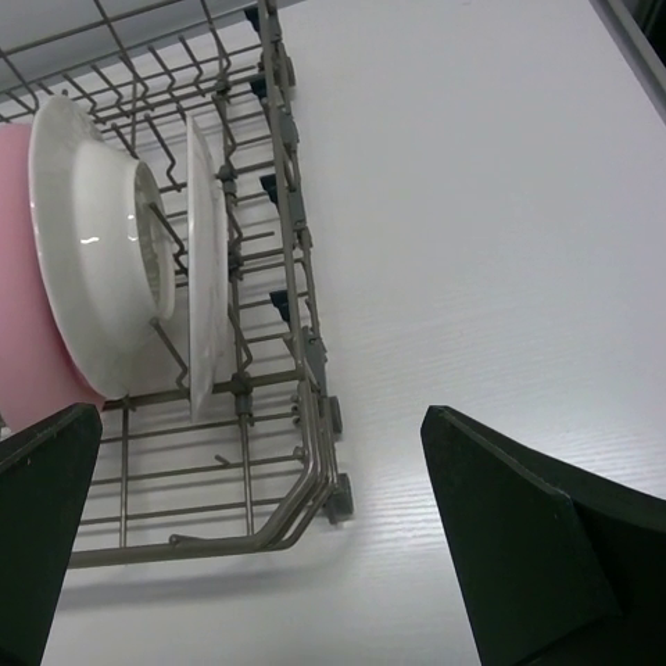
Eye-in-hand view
**What forward advance puts the fingertips level with the pink plate @ (6,326)?
A: 149 millimetres
B: 99 millimetres
C: 225 millimetres
D: 340 millimetres**
B

**how far is the hand from the white plate @ (89,236) at the finger tips
A: 46 millimetres
B: 91 millimetres
C: 179 millimetres
D: 351 millimetres**
C

**Which side of the fingers is the pink plate @ (6,326) on, and how far over?
A: 123 millimetres to the right
B: 123 millimetres to the left**
B

